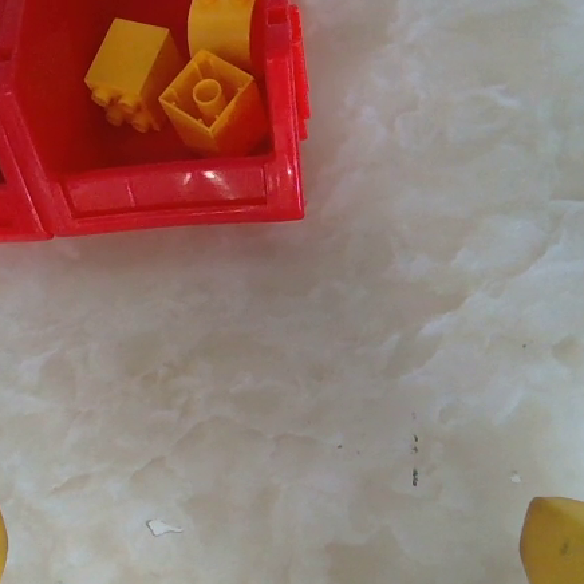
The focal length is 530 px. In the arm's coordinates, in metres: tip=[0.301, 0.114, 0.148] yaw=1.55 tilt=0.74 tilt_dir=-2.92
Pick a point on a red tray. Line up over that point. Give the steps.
Red tray: pixel (56, 172)
Where the gripper would land: (332, 490)
Error right in the picture ≈ -0.112 m
Error up in the picture ≈ 0.138 m
Picture right, in the arm's axes = (cos(yaw), sin(yaw)) = (cos(1.55), sin(1.55)) = (0.021, 1.000)
Picture up, in the arm's axes = (-sin(yaw), cos(yaw)) = (-1.000, 0.021)
Move = error right * picture right + error up * picture up = -0.112 * (0.021, 1.000) + 0.138 * (-1.000, 0.021) = (-0.140, -0.109) m
Target = tip + move = (0.301, 0.114) + (-0.140, -0.109) = (0.161, 0.005) m
Length of the move = sqrt((-0.140)^2 + (-0.109)^2) = 0.177 m
Lined up already (within 0.02 m)? 0.177 >= 0.02, so no
